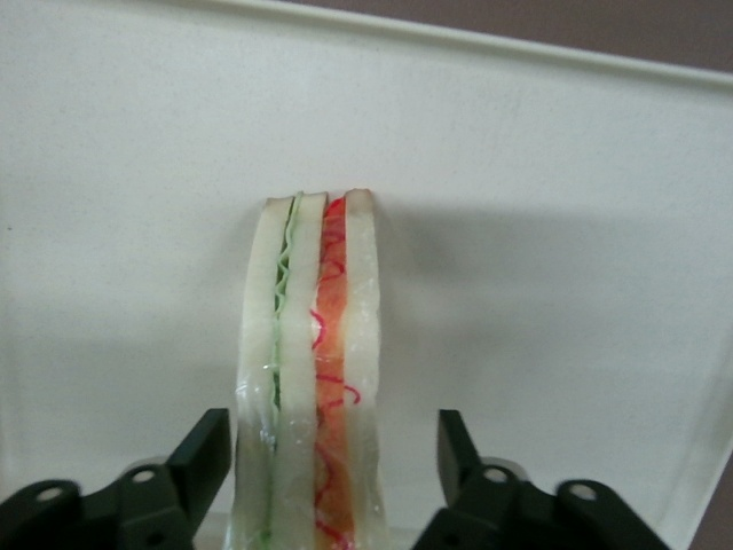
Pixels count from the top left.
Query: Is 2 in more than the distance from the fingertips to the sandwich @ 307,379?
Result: yep
